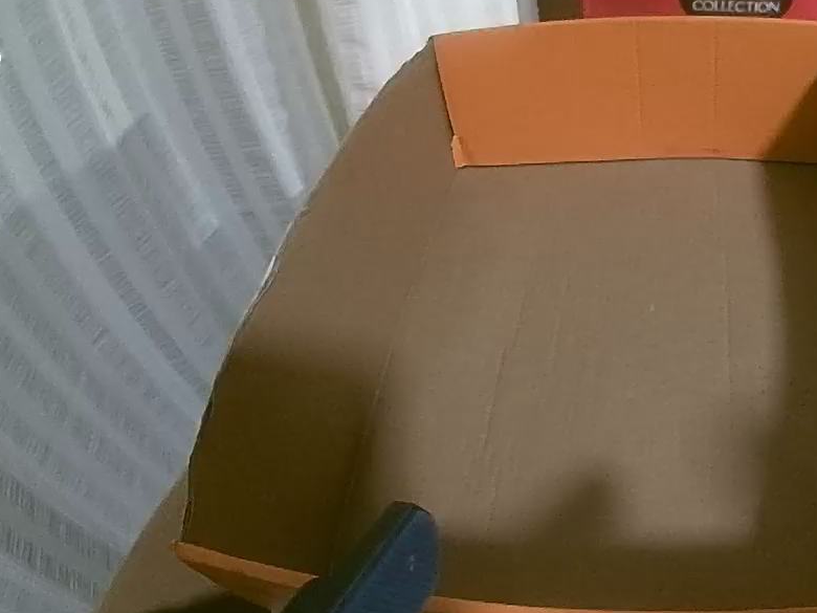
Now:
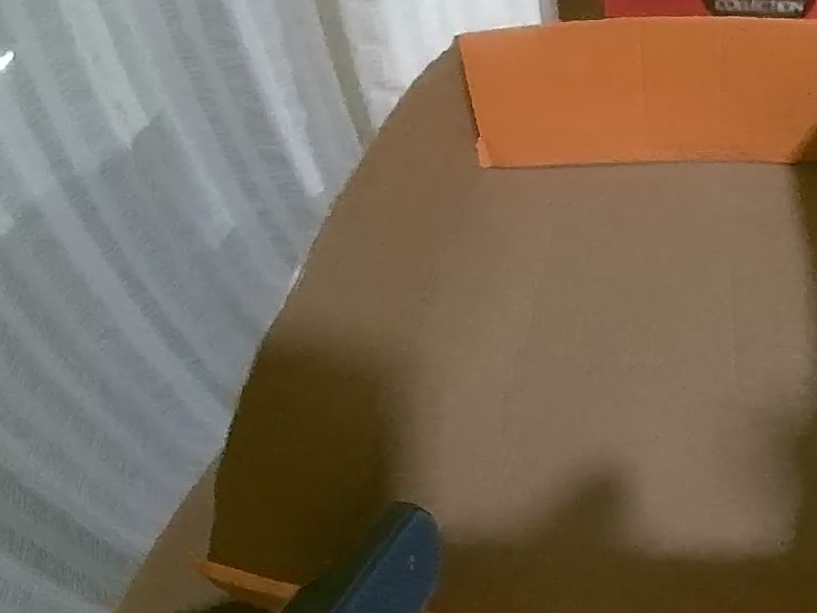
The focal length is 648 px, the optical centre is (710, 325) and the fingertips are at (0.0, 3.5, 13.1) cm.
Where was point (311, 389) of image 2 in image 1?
[287, 383]
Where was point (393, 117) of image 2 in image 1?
[366, 118]
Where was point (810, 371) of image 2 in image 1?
[775, 364]
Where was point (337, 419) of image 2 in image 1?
[315, 413]
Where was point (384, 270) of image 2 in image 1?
[358, 267]
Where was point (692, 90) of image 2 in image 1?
[662, 89]
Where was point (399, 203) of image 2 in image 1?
[373, 202]
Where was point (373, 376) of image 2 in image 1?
[350, 372]
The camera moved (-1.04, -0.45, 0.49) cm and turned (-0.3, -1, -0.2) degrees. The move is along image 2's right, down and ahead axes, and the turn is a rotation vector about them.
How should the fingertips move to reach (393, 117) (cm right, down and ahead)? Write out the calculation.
In image 1: (366, 118)
Lens distortion: too large to triangulate
Depth ≈ 26.3 cm
Right of the camera ≈ -14.7 cm
Down from the camera ≈ -9.6 cm
From the fingertips = (right, down, depth) - fingertips = (-14.7, -9.6, 26.3) - (0.0, 3.5, 13.1) = (-14.7, -13.1, 13.2) cm
Would the fingertips close on that exact spot? no
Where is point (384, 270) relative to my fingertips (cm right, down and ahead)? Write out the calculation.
In image 1: (358, 267)
Lens distortion: too large to triangulate
Depth ≈ 25.8 cm
Right of the camera ≈ -14.3 cm
Down from the camera ≈ -2.4 cm
From the fingertips = (right, down, depth) - fingertips = (-14.3, -2.4, 25.8) - (0.0, 3.5, 13.1) = (-14.3, -5.9, 12.7) cm
Would the fingertips close on that exact spot? no
